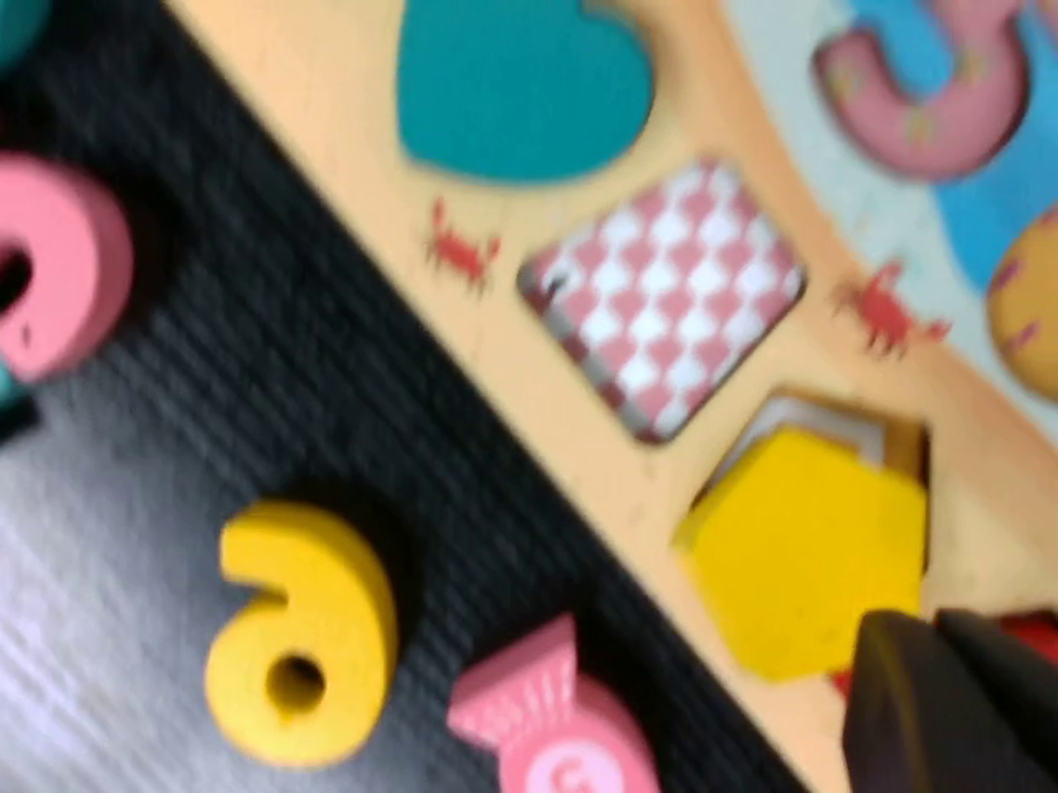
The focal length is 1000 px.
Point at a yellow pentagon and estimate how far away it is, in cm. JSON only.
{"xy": [810, 546], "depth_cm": 14.4}
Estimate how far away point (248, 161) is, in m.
0.148
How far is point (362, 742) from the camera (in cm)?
16.7
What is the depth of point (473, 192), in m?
0.142
